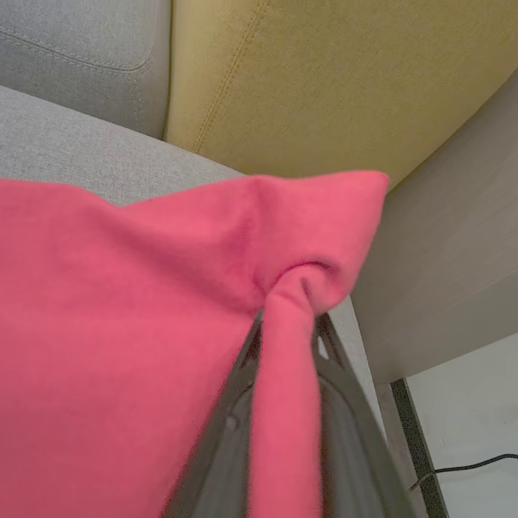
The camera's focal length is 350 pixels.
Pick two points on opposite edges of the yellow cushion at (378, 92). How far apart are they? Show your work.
True span ≈ 36.7 cm
Endpoints: (170, 92), (493, 92)
Apparent span = 493 − 170 = 323 px
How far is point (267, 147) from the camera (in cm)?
38.8
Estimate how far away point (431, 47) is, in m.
0.331
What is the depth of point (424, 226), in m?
0.475
